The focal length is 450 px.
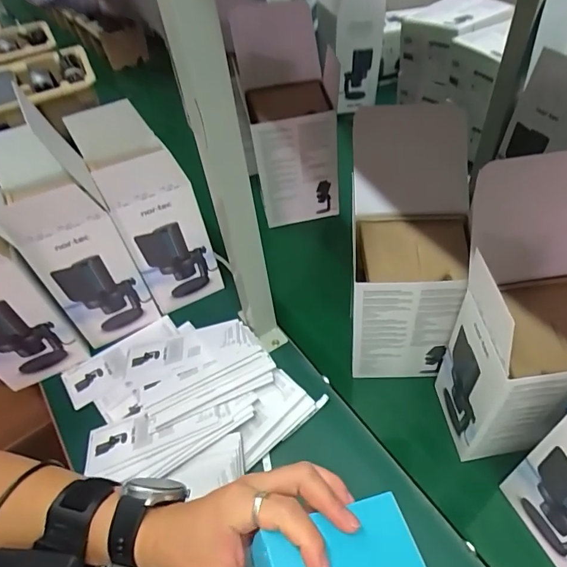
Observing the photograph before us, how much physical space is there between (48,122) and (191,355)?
14.87 inches

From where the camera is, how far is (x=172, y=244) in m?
0.686

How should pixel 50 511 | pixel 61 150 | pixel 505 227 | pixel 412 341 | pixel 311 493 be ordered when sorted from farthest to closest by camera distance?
pixel 61 150 → pixel 412 341 → pixel 505 227 → pixel 50 511 → pixel 311 493

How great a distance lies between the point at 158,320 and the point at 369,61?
743 millimetres

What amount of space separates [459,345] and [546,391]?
11.4 centimetres

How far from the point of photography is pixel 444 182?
65.8cm

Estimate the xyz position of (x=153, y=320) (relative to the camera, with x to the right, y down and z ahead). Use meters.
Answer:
(-0.216, 0.062, 0.771)

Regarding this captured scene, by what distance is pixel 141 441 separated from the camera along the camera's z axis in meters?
0.618

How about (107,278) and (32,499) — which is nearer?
(32,499)

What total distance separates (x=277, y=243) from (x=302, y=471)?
25.03 inches

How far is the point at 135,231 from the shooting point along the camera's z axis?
2.099ft

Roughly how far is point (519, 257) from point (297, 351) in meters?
0.371

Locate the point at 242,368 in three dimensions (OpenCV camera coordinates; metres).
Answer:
(-0.058, 0.125, 0.661)

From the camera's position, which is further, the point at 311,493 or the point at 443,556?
the point at 443,556

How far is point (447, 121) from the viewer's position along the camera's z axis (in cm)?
54.1

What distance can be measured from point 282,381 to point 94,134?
446mm

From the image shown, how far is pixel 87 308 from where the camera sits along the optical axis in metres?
0.685

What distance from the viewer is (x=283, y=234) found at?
0.915 metres

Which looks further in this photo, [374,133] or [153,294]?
[153,294]

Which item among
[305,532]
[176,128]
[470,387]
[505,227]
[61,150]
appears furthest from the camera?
[176,128]

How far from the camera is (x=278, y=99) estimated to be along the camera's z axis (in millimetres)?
802

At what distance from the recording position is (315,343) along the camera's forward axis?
788 mm

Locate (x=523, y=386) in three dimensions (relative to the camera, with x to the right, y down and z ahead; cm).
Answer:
(23.5, 10.1, 41.8)
